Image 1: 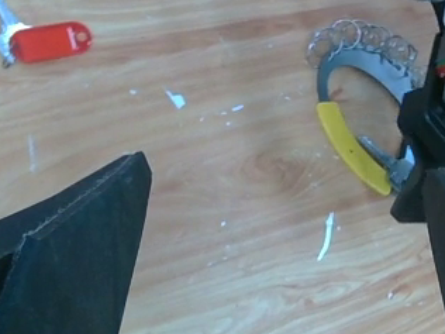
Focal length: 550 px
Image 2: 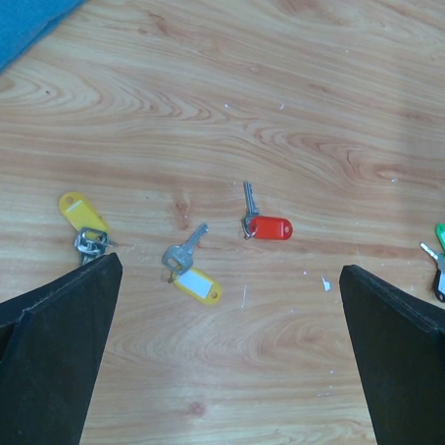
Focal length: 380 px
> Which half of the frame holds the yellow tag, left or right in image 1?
Right
